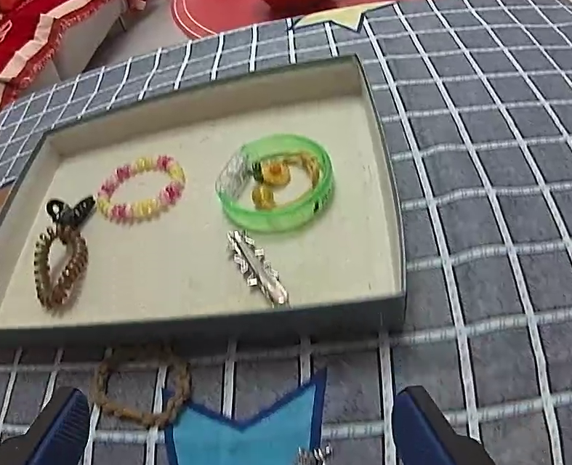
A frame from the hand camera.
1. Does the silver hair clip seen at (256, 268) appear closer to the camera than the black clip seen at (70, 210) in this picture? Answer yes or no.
yes
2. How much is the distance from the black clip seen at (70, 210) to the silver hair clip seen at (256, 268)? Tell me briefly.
Estimated: 16.0 cm.
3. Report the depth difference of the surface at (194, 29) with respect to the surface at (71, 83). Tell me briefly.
30.1 cm more distance.
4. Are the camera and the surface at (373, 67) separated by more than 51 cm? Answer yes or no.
no
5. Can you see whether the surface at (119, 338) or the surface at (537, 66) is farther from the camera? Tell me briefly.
Farther: the surface at (537, 66)
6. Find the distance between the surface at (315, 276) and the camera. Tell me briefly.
Depth: 24.3 cm.
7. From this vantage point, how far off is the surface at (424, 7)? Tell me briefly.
Looks like 42.1 cm.
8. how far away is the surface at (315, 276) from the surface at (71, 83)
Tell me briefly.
Around 45.2 cm, point to point.
